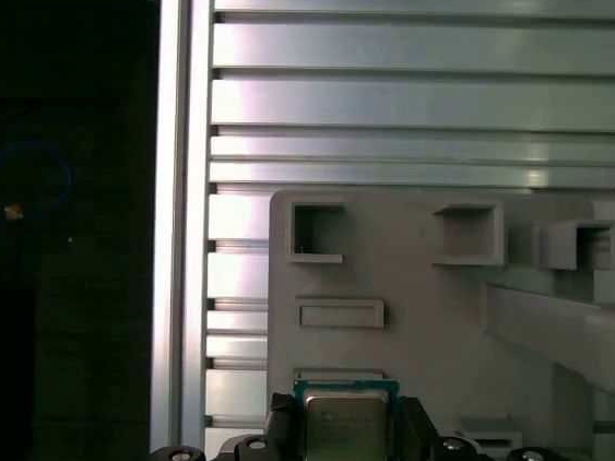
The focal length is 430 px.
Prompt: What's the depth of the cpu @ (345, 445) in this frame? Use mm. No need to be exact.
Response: 146

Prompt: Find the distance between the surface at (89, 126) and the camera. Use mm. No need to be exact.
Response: 1191

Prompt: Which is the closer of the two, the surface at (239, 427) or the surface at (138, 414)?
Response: surface at (239, 427)

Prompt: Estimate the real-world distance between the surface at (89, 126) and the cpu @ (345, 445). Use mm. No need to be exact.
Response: 1260

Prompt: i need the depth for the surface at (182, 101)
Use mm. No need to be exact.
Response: 306

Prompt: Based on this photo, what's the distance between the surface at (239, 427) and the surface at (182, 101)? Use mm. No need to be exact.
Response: 229

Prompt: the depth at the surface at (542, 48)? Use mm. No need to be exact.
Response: 296

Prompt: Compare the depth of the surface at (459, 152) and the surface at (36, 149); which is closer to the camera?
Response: surface at (459, 152)

